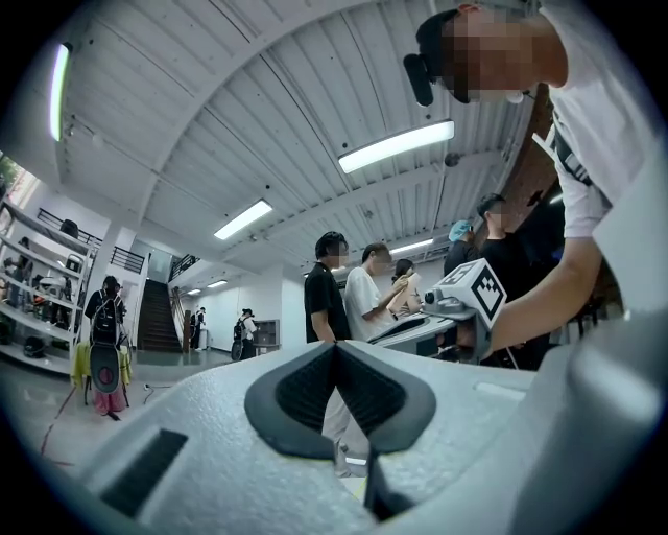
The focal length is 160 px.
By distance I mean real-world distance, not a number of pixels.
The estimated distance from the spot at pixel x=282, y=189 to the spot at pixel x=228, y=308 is 4.27 meters.
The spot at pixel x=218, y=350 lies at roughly 4.29 meters from the camera.
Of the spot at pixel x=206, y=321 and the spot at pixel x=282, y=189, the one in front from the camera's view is the spot at pixel x=282, y=189.
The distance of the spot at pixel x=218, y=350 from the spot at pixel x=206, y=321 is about 1.20 meters.
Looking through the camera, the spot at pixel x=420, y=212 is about 2.97 meters away.
